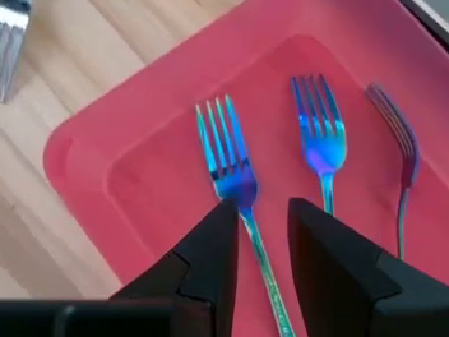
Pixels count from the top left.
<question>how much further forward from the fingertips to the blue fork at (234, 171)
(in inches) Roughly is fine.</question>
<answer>5</answer>
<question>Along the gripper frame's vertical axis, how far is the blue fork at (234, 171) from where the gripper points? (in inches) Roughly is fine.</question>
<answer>2 down</answer>
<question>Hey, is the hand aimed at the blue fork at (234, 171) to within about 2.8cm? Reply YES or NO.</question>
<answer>NO</answer>
